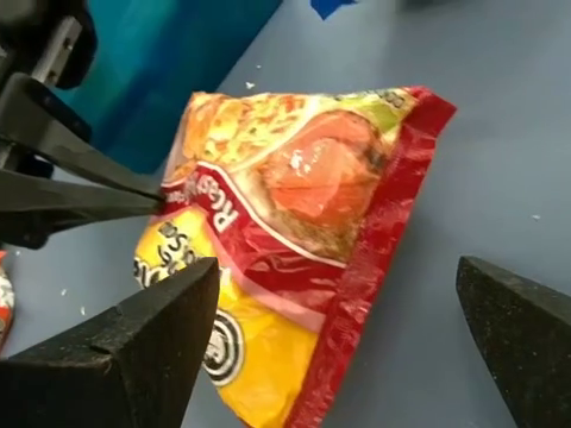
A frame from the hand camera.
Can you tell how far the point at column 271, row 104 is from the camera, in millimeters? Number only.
139
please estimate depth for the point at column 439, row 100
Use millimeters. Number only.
104
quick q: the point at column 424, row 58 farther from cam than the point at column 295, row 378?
Yes.
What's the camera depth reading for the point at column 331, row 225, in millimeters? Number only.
114
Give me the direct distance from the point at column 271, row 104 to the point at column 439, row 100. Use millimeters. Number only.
59
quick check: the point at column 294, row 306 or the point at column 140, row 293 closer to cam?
point at column 140, row 293
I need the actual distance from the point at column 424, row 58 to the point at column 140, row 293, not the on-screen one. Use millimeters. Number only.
146
